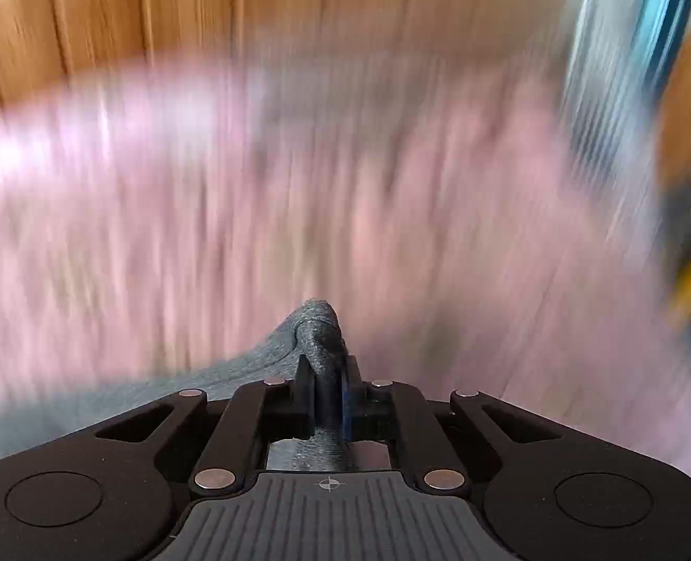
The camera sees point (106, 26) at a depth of 23.7 centimeters.
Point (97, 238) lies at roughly 30.6 centimeters from the camera.
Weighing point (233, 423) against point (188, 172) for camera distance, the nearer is point (233, 423).
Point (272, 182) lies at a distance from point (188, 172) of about 8.0 centimeters.
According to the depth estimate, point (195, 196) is 33.2 centimeters from the camera.
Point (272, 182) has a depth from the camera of 35.4 centimeters.
